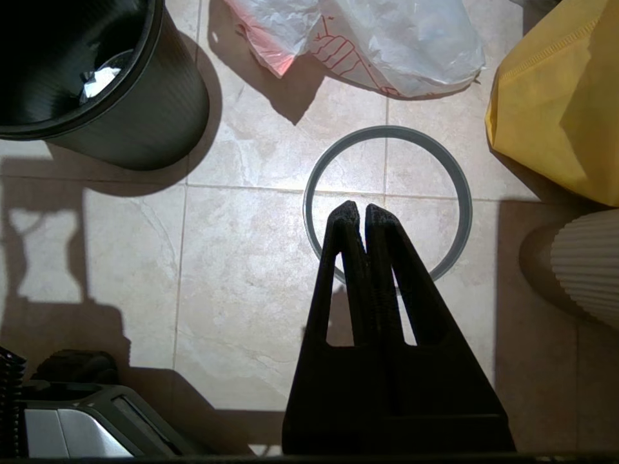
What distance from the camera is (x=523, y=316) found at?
1.992ft

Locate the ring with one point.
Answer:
(464, 193)

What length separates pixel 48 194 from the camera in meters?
0.65

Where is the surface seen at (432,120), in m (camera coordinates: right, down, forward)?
(0.189, -0.174, 0.630)

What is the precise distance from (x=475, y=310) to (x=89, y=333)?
0.58 m

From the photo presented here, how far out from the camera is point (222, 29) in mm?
649

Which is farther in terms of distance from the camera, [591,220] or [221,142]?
[221,142]

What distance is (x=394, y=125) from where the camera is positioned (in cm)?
63.0

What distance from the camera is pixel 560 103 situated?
1.601 ft

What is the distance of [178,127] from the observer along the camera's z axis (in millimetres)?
544

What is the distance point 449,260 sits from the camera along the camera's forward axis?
2.009 ft

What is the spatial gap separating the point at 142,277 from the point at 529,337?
59.0 centimetres

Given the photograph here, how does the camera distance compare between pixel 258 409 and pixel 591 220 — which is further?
pixel 258 409

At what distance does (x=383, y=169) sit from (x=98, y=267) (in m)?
0.46

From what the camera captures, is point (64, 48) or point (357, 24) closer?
point (357, 24)

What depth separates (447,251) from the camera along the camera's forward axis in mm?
617

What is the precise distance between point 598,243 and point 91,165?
70.1 centimetres

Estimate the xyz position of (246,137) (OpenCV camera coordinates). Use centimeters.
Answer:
(-9.7, -14.6, 64.1)
